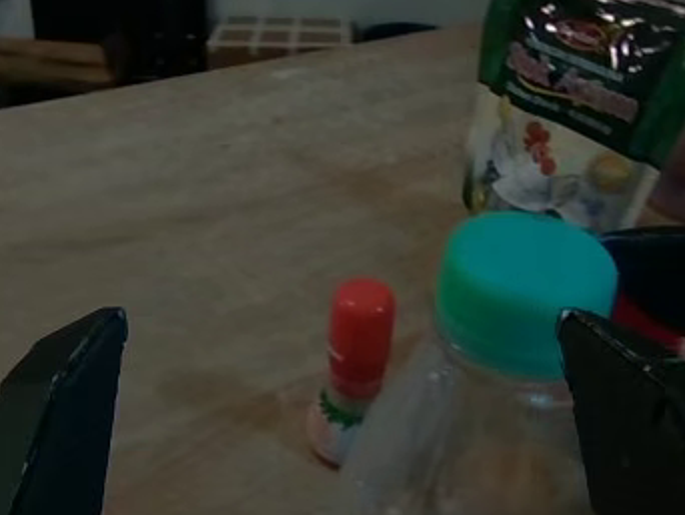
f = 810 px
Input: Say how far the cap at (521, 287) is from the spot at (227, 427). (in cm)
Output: 29.3 cm
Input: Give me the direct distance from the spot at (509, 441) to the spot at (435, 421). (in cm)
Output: 1.5 cm
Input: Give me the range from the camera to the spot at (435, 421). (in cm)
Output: 16.4 cm
